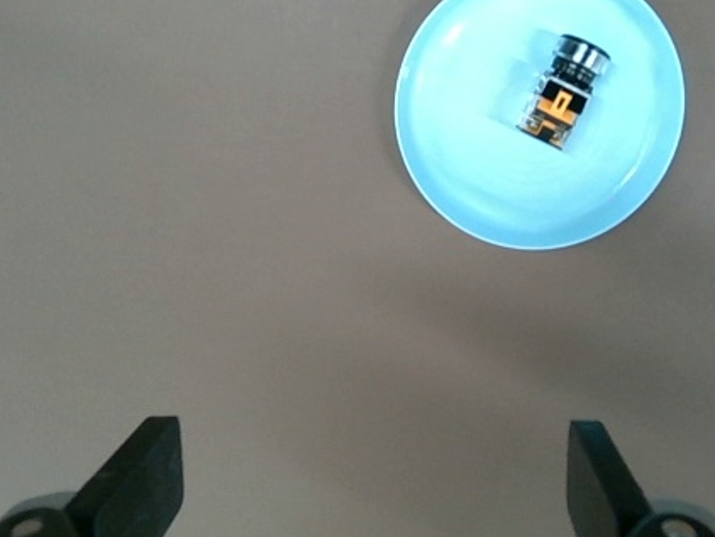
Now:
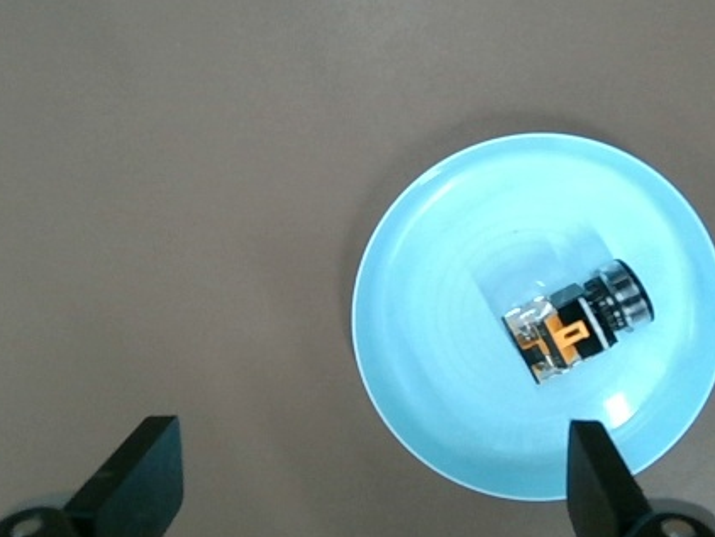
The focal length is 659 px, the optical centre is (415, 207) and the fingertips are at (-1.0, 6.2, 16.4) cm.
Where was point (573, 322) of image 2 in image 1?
[556, 96]
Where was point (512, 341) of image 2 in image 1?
[529, 135]
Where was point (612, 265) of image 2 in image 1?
[561, 41]
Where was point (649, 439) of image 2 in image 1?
[663, 139]
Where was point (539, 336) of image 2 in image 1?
[541, 119]
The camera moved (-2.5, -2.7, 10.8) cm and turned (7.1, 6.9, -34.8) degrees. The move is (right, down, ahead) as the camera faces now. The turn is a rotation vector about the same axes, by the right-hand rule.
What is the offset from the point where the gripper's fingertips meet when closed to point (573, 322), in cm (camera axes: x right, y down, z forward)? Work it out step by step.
Match in image 1: (556, 96)
Lens distortion: small
Corrected for the turn = (556, 96) rotated by (-7.1, -6.9, 34.8) degrees = (492, 250)
Disparity in x = 492 − 573 = -81 px
Pixels from centre = 492 − 415 = 77 px
Depth = (focal length × move right − pixels from centre × move ahead) / disparity = (659 × (-2.5) − 77 × 10.8) / (-81) = (-1647.5 − 831.6) / (-81) = -2479.1 / (-81) = 30.6 cm
Right of the camera = (x − centre x) × depth / focal length = (573 − 415) × 30.6 / 659 = 7.3 cm
Down from the camera = (y − centre y) × depth / focal length = (322 − 207) × 30.6 / 659 = 5.3 cm
From the fingertips = (right, down, depth) − fingertips = (7.3, 5.3, 30.6) − (-1.0, 6.2, 16.4) = (8.3, -0.9, 14.2) cm
Between the fingers? no
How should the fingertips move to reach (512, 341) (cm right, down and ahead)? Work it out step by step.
Match in image 1: (529, 135)
Lens distortion: small
Corrected for the turn = (529, 135) rotated by (-7.1, -6.9, 34.8) degrees = (450, 266)
Disparity in y = 266 − 341 = -75 px
Pixels from centre = 266 − 207 = 59 px
Depth = (focal length × move down − pixels from centre × move ahead) / disparity = (659 × (-2.7) − 59 × 10.8) / (-75) = (-1779.3 − 637.2) / (-75) = -2416.5 / (-75) = 32.2 cm
Right of the camera = (x − centre x) × depth / focal length = (512 − 415) × 32.2 / 659 = 4.7 cm
Down from the camera = (y − centre y) × depth / focal length = (341 − 207) × 32.2 / 659 = 6.5 cm
From the fingertips = (right, down, depth) − fingertips = (4.7, 6.5, 32.2) − (-1.0, 6.2, 16.4) = (5.7, 0.3, 15.8) cm
Between the fingers? no
